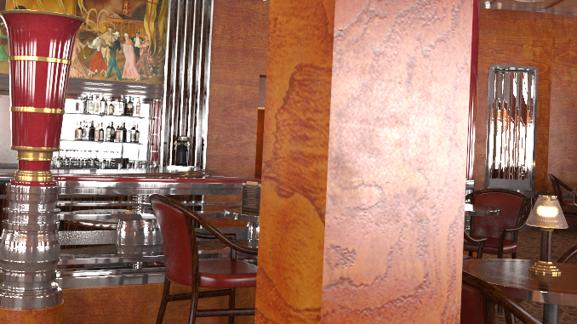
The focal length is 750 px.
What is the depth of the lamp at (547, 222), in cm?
248.3
